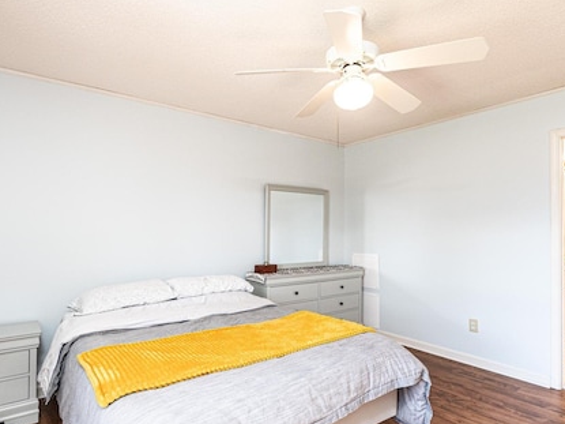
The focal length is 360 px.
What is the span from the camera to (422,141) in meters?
3.91

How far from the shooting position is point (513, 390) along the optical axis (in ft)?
9.27

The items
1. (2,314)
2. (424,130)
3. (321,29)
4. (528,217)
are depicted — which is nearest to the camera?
(321,29)

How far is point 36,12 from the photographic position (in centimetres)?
192

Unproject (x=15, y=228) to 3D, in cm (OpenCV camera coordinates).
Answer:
(-191, 12, 253)

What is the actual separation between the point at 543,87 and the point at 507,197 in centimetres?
91

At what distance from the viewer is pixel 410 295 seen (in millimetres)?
3919

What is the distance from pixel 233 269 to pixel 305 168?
152cm

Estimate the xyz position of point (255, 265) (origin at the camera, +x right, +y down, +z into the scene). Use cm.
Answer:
(-29, 57, 375)

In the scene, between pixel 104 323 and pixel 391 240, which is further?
pixel 391 240

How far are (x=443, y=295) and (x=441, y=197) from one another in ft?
3.29

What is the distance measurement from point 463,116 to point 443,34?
1.68 metres

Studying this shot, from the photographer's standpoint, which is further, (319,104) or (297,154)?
(297,154)

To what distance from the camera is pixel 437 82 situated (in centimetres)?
280

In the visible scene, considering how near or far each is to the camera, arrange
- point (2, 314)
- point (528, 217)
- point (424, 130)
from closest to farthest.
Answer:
point (2, 314)
point (528, 217)
point (424, 130)

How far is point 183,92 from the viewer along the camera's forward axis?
2.96m

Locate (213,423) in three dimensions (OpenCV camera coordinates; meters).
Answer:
(-0.26, 0.79, 1.30)

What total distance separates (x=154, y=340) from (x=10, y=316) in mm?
1254

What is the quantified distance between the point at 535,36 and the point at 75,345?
3231 millimetres

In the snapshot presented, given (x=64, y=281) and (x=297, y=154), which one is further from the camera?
(x=297, y=154)

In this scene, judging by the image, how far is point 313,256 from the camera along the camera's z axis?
4.25 meters

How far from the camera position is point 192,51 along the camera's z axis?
7.57 ft

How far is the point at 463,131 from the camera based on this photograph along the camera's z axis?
357 cm
